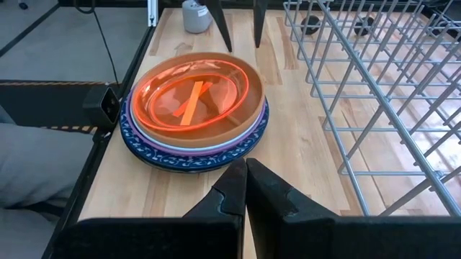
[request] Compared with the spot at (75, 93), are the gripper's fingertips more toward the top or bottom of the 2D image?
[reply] The gripper's fingertips are nearer the bottom of the 2D image than the spot at (75, 93).
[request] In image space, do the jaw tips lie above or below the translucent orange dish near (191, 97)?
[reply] The jaw tips appear below the translucent orange dish near (191, 97) in the frame.
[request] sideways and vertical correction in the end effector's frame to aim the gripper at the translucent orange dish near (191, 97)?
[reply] Shift 0.065m left and 0.021m down.
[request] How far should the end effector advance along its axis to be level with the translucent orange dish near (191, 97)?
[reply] Still 0.234m.
